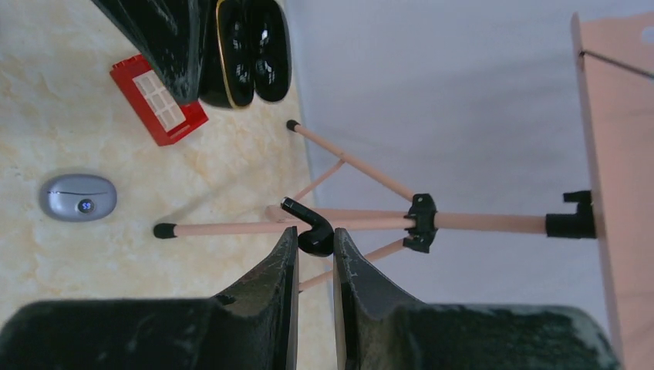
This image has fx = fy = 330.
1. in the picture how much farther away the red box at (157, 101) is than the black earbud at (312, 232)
27.0 centimetres
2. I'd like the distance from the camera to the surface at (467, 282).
62.4 centimetres
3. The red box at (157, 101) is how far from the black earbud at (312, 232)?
36.1 centimetres
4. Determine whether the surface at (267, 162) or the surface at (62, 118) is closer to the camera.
The surface at (62, 118)
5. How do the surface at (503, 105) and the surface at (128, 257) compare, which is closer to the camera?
The surface at (128, 257)
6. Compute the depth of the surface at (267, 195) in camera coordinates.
57.6 centimetres
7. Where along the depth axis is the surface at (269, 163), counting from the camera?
58.2 centimetres
